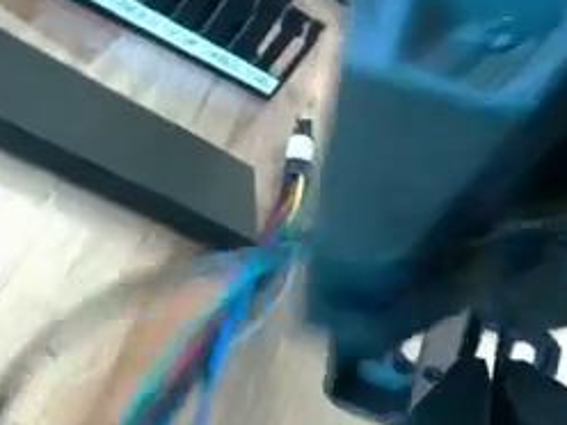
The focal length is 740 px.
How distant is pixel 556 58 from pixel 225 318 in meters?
0.160

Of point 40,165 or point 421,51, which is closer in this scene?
point 421,51

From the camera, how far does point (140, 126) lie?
0.268 metres

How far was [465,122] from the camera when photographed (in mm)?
86

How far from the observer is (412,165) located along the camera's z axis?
83 millimetres

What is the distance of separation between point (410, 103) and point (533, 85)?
1.7 cm

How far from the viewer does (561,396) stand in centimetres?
8.4

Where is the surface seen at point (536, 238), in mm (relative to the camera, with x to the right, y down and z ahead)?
(40, 4, 113)

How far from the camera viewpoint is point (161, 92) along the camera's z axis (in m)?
0.320

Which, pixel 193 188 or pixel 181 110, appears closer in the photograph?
pixel 193 188

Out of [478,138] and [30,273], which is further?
[30,273]

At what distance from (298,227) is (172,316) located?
0.087 m

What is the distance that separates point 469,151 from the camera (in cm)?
8.4

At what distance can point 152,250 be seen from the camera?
24.0 centimetres

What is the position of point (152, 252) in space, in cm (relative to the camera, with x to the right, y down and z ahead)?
(-3.9, 1.3, 23.9)

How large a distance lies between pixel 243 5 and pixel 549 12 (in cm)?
25.7

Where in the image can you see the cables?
(202, 353)

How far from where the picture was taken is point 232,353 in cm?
22.8
